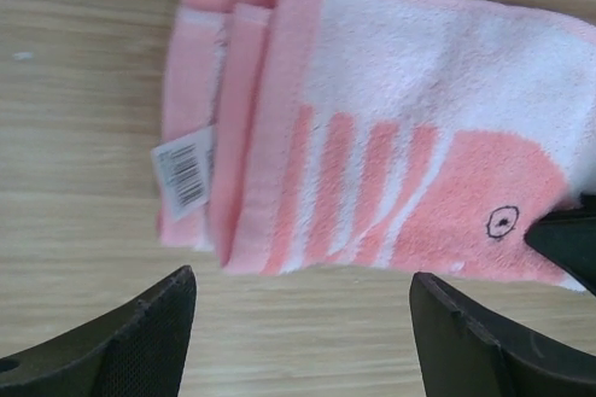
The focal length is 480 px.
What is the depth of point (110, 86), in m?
0.188
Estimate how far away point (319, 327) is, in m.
0.268
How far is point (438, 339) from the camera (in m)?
0.119
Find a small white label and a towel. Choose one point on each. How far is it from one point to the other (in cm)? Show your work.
Small white label: pixel (183, 158), depth ≈ 20.2 cm
Towel: pixel (427, 121), depth ≈ 20.7 cm
Difference across the image ≈ 10.6 cm
Depth difference = 20.7 − 20.2 = 0.5 cm
Distance = √(difference across the image² + depth difference²) = √(10.6² + 0.5²) = 10.6 cm
